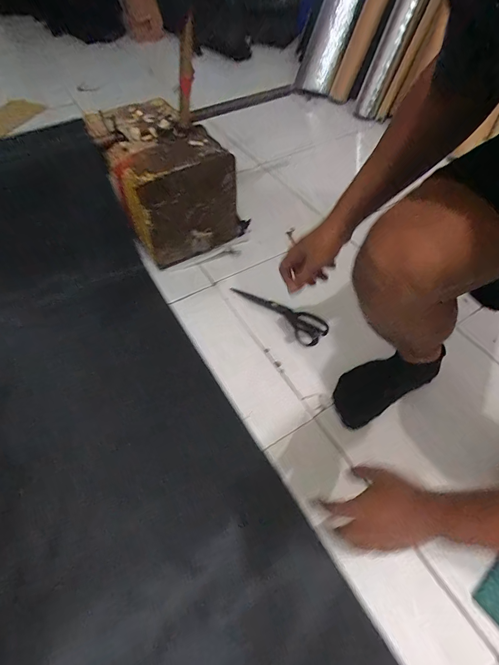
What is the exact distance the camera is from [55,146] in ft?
2.19

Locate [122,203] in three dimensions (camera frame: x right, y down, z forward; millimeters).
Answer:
(-254, -258, 678)

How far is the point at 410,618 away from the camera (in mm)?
487

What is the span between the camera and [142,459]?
0.71m

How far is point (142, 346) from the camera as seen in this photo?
77.4 cm

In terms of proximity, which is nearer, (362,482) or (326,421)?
(362,482)

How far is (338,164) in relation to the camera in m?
1.20

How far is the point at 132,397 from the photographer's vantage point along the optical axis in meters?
0.75

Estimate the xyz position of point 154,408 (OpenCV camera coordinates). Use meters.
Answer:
(-0.212, 0.170, 0.758)

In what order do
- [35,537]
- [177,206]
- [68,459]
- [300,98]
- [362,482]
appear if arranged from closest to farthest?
[362,482] < [35,537] < [68,459] < [177,206] < [300,98]

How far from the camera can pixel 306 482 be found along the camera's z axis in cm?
57.6

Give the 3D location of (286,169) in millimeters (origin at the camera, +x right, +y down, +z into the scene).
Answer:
(121, -543, 1129)

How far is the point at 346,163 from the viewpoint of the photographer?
1223 millimetres

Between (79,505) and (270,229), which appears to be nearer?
(79,505)

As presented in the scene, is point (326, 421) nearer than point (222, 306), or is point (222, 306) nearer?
point (326, 421)

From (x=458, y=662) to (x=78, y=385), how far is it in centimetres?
78.0

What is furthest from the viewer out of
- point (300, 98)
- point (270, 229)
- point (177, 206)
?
point (300, 98)

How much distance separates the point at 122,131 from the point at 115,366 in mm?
514

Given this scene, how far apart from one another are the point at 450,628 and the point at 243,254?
80.1 centimetres

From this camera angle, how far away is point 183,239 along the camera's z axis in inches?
32.06

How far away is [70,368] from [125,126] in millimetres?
540

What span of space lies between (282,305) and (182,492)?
0.45m

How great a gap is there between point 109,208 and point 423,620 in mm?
884
